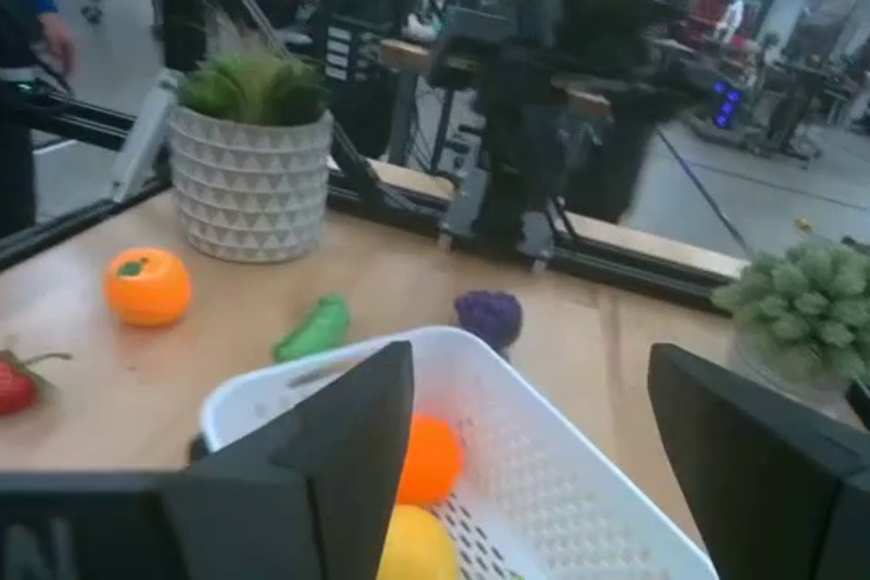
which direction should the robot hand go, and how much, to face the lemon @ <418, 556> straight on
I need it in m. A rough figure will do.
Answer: 0.03 metres left; 0.13 metres down.
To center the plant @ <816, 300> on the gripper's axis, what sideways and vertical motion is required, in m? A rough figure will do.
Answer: 0.25 metres right; 0.09 metres down.
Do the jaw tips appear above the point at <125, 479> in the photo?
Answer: Yes.
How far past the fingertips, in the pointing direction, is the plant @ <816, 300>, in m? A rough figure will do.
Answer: 0.27 metres.
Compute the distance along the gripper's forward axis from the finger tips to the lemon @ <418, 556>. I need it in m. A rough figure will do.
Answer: 0.07 metres.
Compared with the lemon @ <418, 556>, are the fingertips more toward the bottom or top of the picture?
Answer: Top.
